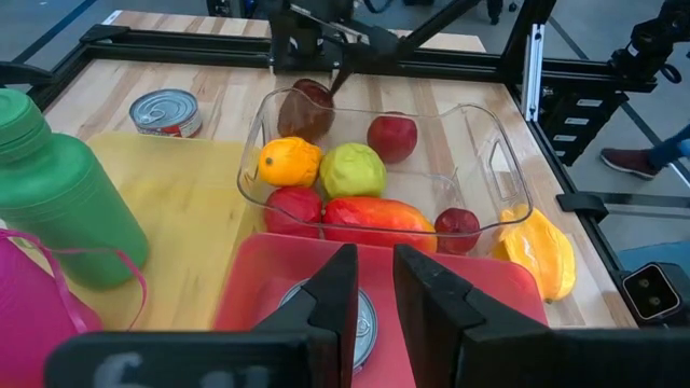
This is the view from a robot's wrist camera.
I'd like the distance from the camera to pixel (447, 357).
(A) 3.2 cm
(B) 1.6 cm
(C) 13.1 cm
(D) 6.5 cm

(D)

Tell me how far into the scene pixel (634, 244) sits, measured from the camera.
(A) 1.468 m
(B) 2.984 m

(A)

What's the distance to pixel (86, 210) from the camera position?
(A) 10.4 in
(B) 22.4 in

(A)

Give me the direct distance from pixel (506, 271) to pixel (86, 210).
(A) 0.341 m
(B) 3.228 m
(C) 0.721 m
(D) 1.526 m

(A)

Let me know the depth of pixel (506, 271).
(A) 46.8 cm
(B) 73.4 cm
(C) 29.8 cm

(C)

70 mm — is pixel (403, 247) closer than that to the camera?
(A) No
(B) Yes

(A)

